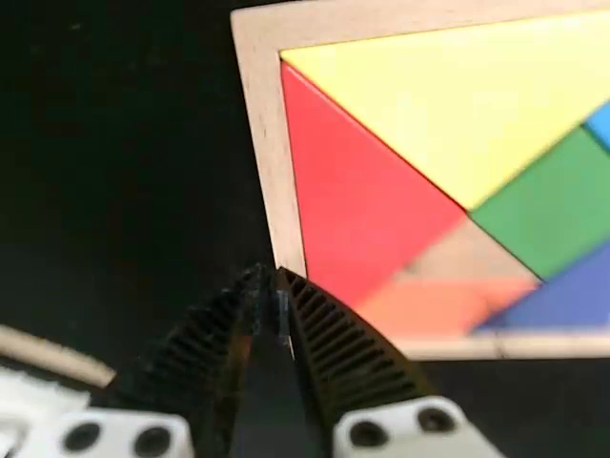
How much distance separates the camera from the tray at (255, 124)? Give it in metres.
0.13 metres.
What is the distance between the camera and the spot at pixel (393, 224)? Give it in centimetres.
14 centimetres.
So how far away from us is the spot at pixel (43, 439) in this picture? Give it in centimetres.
7 centimetres.
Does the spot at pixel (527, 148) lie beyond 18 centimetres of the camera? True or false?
False.
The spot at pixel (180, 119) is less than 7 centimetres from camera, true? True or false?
False.
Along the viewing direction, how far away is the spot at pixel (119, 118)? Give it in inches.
5 inches.
